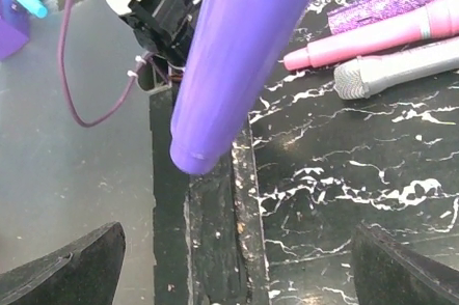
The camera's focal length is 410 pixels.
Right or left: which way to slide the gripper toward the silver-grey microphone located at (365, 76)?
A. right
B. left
A.

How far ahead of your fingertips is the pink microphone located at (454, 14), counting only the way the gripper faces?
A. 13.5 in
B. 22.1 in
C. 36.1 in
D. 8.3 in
A.

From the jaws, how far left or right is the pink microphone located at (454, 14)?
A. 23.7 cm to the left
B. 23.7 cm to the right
B.

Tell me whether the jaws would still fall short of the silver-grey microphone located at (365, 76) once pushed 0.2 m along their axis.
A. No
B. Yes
B.

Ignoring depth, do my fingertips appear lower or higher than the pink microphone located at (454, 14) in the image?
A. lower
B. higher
A.

